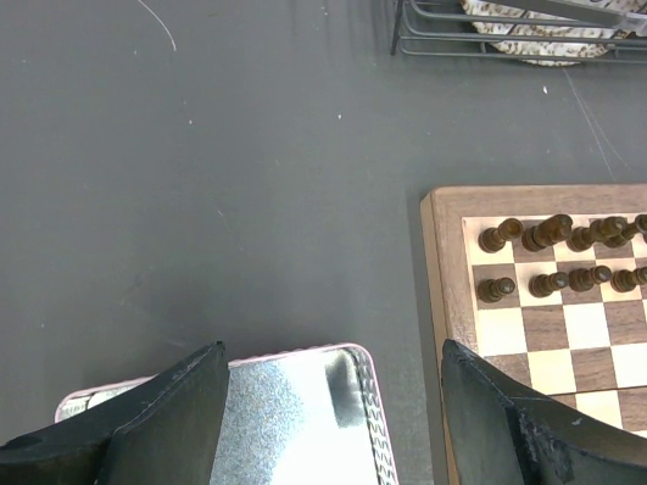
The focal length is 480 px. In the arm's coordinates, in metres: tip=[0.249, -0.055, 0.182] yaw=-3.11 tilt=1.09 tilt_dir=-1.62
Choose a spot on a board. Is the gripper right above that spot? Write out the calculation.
Board: at (619, 356)
Where the gripper would land: (297, 375)
Error right in the image ≈ 0.216 m
Error up in the image ≈ 0.013 m
Image right, in the arm's axes = (cos(yaw), sin(yaw)) = (cos(-3.11), sin(-3.11)) = (-1.000, -0.032)
Image up, in the arm's axes = (-sin(yaw), cos(yaw)) = (0.032, -1.000)
Move = error right × image right + error up × image up = 0.216 × (-1.000, -0.032) + 0.013 × (0.032, -1.000) = (-0.216, -0.020) m
New position = tip + move = (0.249, -0.055) + (-0.216, -0.020) = (0.033, -0.075) m
Distance to move = √((-0.216)² + (-0.020)²) = 0.217 m
Lined up (within 0.02 m)? 0.217 ≥ 0.02, so no
